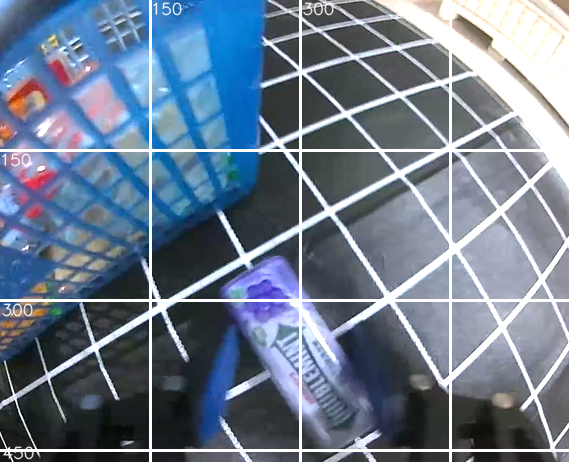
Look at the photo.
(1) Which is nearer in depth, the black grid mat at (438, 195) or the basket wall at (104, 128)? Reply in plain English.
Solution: In this photo, of the black grid mat at (438, 195) and the basket wall at (104, 128), the one closer to the camera is the basket wall.
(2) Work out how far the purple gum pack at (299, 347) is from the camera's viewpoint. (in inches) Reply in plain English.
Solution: The purple gum pack at (299, 347) lies at roughly 3.9 inches from the camera.
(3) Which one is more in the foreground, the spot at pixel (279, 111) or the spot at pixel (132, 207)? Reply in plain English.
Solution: Between the spot at pixel (132, 207) and the spot at pixel (279, 111), the nearer to the camera turns out to be the spot at pixel (132, 207).
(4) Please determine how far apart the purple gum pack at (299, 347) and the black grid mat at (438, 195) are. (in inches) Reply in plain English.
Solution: Going straight from the purple gum pack at (299, 347) to the black grid mat at (438, 195) covers 4.3 inches.
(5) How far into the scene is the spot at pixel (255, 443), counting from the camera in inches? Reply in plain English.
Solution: From where the picture was taken, the spot at pixel (255, 443) is about 4.0 inches away.
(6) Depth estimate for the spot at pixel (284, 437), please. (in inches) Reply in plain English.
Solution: The spot at pixel (284, 437) sits 4.0 inches from the camera.
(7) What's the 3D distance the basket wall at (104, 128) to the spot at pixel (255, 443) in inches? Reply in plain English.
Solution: The basket wall at (104, 128) and the spot at pixel (255, 443) sit about 5.0 inches from each other.
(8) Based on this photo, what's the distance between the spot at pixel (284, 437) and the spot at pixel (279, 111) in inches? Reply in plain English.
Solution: The spot at pixel (279, 111) lies at a distance from the spot at pixel (284, 437) of about 6.8 inches.
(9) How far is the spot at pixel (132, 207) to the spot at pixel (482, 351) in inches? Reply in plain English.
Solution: The 3D distance between the spot at pixel (132, 207) and the spot at pixel (482, 351) comes to 6.5 inches.
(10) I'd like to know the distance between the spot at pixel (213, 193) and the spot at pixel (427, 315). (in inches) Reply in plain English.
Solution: Measured point to point, the spot at pixel (213, 193) and the spot at pixel (427, 315) are 4.3 inches apart.
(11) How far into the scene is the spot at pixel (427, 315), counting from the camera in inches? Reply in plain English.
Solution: The z-distance from the camera to the spot at pixel (427, 315) is 4.7 inches.
